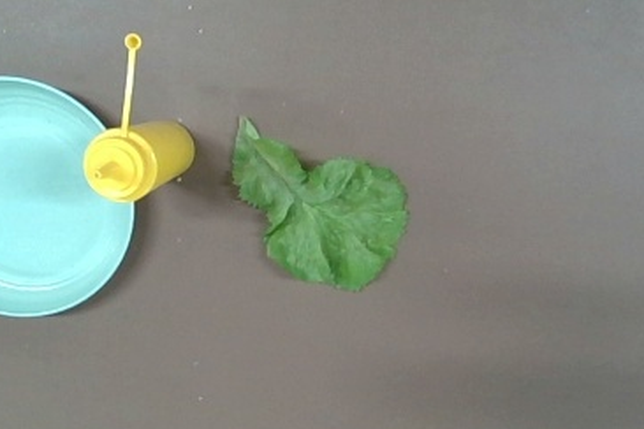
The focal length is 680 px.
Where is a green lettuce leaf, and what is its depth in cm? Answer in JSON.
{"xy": [335, 215], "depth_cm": 57.3}
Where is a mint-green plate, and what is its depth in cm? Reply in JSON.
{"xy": [2, 217], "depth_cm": 57.7}
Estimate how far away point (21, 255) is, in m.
0.58
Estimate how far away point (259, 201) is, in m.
0.57
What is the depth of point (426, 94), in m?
0.56
